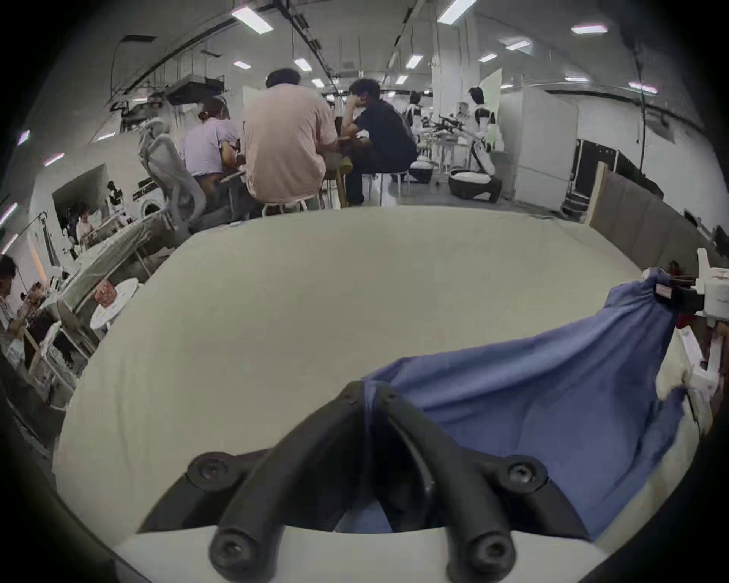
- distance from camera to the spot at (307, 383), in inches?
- about 10 inches
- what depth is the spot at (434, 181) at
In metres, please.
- about 3.15 metres
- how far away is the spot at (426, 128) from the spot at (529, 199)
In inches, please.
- about 73 inches
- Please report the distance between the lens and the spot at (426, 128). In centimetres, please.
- about 257 centimetres
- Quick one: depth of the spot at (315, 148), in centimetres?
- about 93 centimetres
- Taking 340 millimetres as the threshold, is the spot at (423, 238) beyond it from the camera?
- yep
